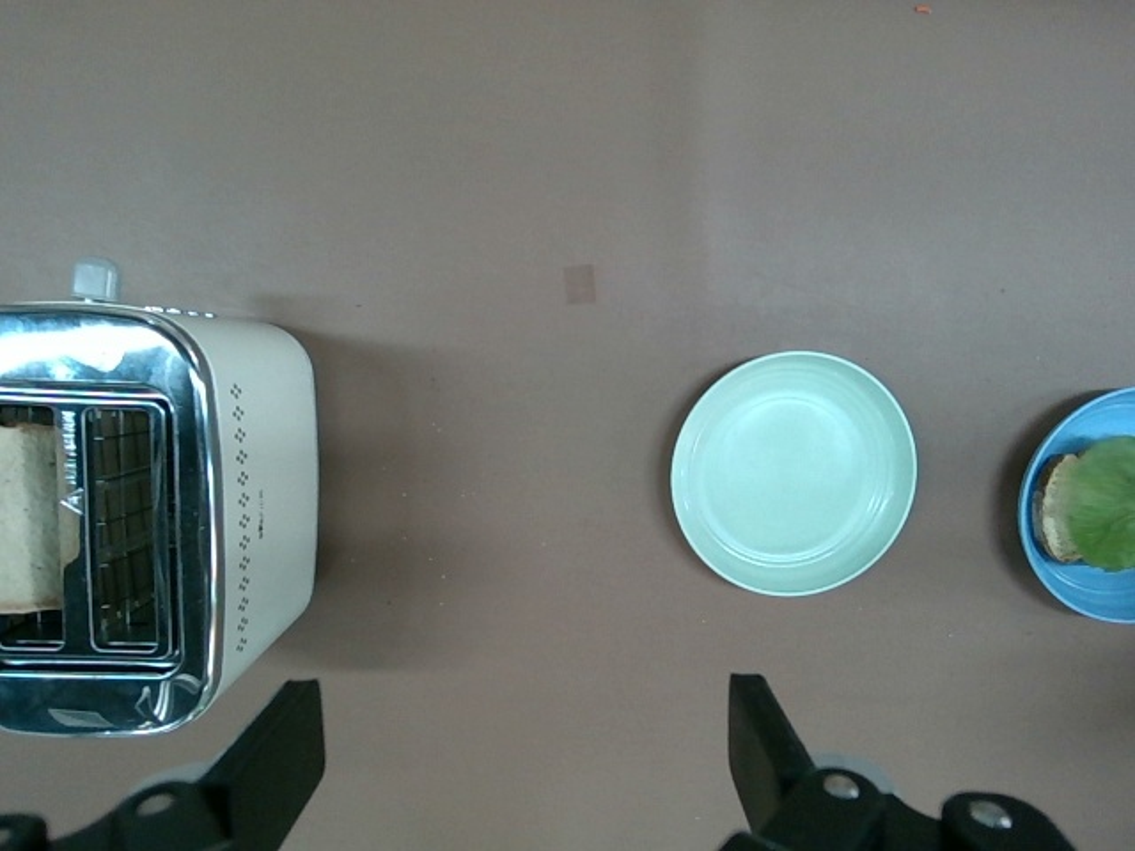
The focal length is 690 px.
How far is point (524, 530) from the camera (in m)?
0.57
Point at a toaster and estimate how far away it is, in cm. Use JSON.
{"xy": [213, 497], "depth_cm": 38.4}
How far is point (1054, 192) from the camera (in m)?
0.55
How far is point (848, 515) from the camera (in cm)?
56.9
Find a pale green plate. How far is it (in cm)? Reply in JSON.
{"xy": [793, 470], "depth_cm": 56.5}
